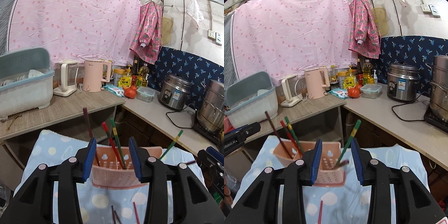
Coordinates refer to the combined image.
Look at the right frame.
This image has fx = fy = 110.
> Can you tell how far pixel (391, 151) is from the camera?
about 13.3 inches
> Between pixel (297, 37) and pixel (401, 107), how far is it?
about 37.7 inches
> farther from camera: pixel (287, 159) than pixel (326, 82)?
no
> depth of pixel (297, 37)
about 27.3 inches
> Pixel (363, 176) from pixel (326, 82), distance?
about 30.2 inches
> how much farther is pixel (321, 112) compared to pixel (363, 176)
about 22.8 inches
